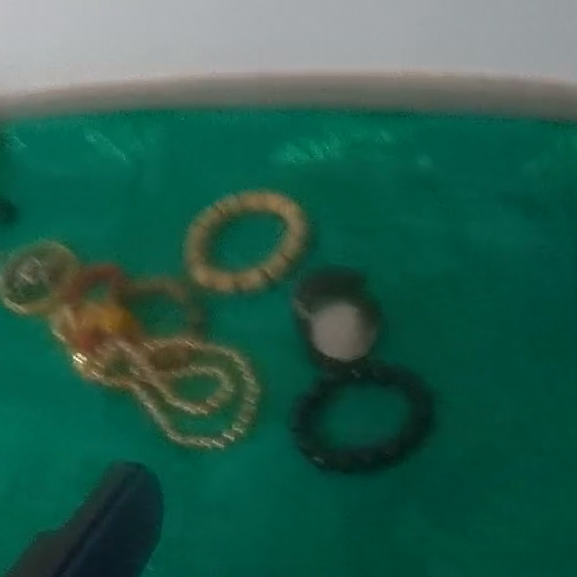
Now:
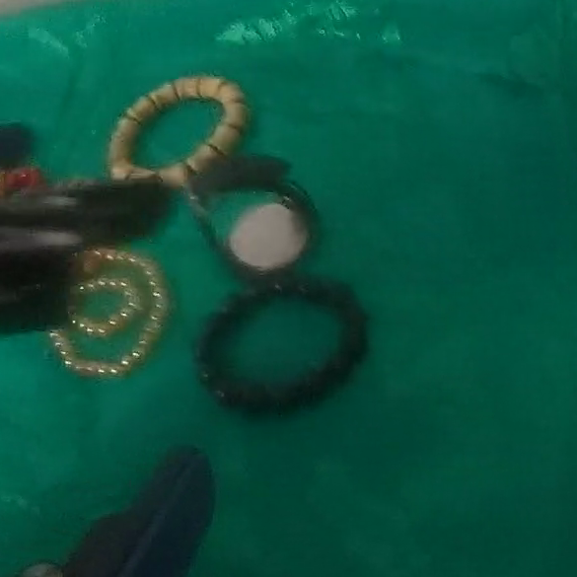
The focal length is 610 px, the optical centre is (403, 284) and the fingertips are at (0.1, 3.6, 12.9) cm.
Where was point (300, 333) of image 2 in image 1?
[377, 410]
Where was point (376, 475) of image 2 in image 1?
[448, 517]
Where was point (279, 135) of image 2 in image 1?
[337, 246]
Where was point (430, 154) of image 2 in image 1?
[465, 263]
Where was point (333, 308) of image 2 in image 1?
[401, 389]
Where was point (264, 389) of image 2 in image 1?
[354, 455]
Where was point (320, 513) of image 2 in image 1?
[405, 548]
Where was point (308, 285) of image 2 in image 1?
[380, 371]
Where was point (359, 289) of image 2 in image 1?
[423, 374]
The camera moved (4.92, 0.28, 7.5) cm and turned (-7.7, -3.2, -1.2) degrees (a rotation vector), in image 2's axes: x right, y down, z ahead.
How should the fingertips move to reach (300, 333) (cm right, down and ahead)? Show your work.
Match in image 1: (377, 410)
Lens distortion: small
Corrected for the turn = (377, 410) rotated by (7.7, 3.2, 1.2) degrees = (410, 326)
Shift in x = 410 - 300 = 110 px
Pixels from centre = 410 - 403 = 7 px
Depth = (focal length · move right - pixels from centre · move ahead) / shift = (610 · 4.92 - 7 · 7.5) / 110 = (3001.2 - 52.5) / 110 = 2948.7 / 110 = 26.8 cm
Right of the camera = (x - centre x) · depth / focal length = (300 - 403) · 26.8 / 610 = -4.5 cm
Down from the camera = (y - centre y) · depth / focal length = (333 - 284) · 26.8 / 610 = 2.2 cm
Offset = (right, down, depth) - fingertips = (-4.5, 2.2, 26.8) - (0.1, 3.6, 12.9) = (-4.6, -1.4, 13.9) cm
Would the fingertips close on that exact spot? no
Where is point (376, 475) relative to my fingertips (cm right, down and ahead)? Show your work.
Match in image 1: (448, 517)
Lens distortion: large, but it mostly cancels out here
Corrected for the turn = (448, 517) rotated by (7.7, 3.2, 1.2) degrees = (476, 429)
Shift in x = 476 - 376 = 100 px
Pixels from centre = 476 - 403 = 73 px
Depth = (focal length · move right - pixels from centre · move ahead) / shift = (610 · 4.92 - 73 · 7.5) / 100 = (3001.2 - 547.5) / 100 = 2453.7 / 100 = 24.5 cm
Right of the camera ≈ -1.1 cm
Down from the camera ≈ 8.0 cm
Offset = (right, down, depth) - fingertips = (-1.1, 8.0, 24.5) - (0.1, 3.6, 12.9) = (-1.2, 4.4, 11.6) cm
Would the fingertips close on that exact spot? no
